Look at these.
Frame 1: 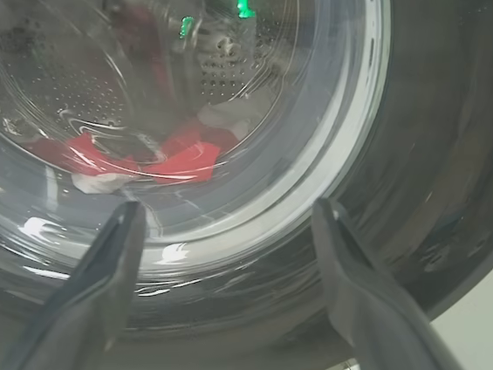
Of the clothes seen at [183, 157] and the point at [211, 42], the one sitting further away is the clothes seen at [183, 157].
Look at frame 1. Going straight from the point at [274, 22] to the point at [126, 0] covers 111 mm.
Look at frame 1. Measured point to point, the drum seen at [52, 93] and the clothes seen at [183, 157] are 122 mm apart.
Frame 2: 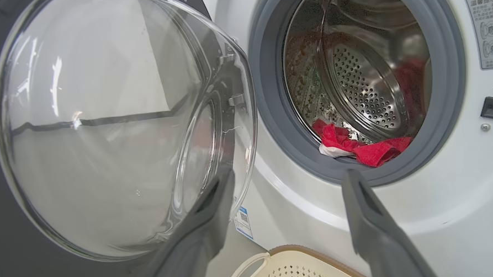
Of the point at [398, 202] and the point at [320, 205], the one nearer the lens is the point at [398, 202].
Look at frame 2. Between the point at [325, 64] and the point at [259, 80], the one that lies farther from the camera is the point at [325, 64].
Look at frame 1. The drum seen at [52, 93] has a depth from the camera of 343 mm.
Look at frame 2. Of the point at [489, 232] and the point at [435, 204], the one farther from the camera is the point at [435, 204].
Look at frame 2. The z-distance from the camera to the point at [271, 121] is 519 mm.
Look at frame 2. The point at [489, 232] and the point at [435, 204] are 66 mm apart.
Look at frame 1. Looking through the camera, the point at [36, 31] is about 313 mm away.
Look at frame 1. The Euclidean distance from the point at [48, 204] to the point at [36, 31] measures 137 mm.
